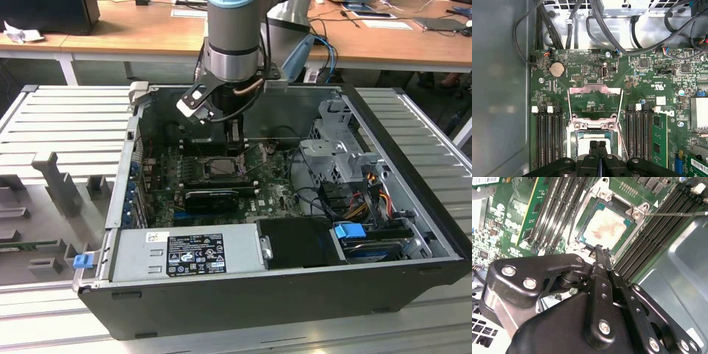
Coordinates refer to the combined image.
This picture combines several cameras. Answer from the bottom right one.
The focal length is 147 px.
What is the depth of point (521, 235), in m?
0.157
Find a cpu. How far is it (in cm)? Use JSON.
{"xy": [605, 228], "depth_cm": 17.7}
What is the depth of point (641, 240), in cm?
19.1
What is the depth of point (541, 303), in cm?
21.9
